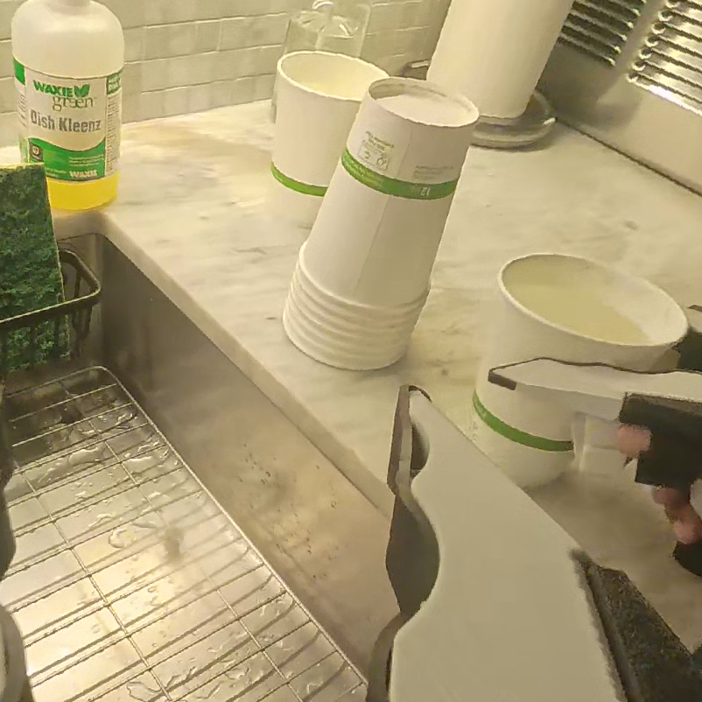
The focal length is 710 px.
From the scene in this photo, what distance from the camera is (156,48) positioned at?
672 millimetres

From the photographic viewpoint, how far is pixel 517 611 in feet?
0.280

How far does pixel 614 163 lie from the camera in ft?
2.888

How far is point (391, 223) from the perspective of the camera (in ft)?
1.423

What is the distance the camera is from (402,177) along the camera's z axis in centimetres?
42.0

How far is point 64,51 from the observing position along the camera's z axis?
486 millimetres

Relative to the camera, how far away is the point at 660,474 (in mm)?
362

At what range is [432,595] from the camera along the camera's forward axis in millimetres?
86
